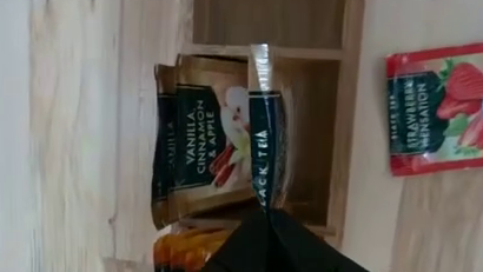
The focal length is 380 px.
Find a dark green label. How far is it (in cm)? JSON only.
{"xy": [416, 90], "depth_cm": 19.9}
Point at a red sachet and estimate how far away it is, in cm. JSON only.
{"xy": [461, 88], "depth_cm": 19.6}
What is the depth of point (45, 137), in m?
0.226
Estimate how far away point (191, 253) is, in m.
0.163
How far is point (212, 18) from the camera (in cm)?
19.7
